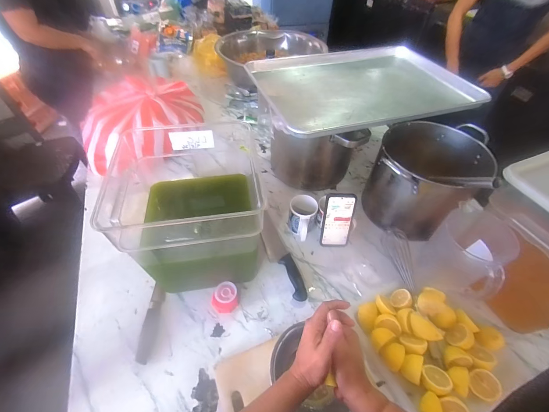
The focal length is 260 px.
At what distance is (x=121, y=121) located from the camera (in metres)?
0.869

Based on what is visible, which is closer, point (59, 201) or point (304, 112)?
point (304, 112)

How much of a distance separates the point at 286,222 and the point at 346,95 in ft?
1.367

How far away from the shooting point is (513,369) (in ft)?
1.936

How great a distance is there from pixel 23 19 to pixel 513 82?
244.4 centimetres

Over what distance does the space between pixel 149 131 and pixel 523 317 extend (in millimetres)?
1178

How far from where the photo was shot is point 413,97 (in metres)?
0.769

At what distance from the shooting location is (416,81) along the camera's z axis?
0.831 metres

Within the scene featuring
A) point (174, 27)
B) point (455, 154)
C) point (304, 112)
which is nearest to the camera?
point (304, 112)

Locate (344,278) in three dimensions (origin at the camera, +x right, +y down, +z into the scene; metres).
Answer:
(0.187, 0.197, 0.701)

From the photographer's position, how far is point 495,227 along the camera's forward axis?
57.2 centimetres

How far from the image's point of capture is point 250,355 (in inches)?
22.09

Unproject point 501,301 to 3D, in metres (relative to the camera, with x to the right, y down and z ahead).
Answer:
(0.605, 0.255, 0.692)

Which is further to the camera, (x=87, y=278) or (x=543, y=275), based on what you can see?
(x=87, y=278)

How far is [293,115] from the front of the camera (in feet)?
2.084

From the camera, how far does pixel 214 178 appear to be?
703 mm

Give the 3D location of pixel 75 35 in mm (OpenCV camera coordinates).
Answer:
(-1015, -872, 1329)

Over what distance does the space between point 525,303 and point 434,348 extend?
0.869 ft

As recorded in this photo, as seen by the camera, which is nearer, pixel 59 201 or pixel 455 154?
pixel 455 154

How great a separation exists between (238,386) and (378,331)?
12.39 inches

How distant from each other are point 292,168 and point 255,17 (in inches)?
62.99

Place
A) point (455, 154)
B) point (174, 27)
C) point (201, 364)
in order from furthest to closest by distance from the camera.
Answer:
1. point (174, 27)
2. point (455, 154)
3. point (201, 364)

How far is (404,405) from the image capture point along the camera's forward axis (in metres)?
0.523
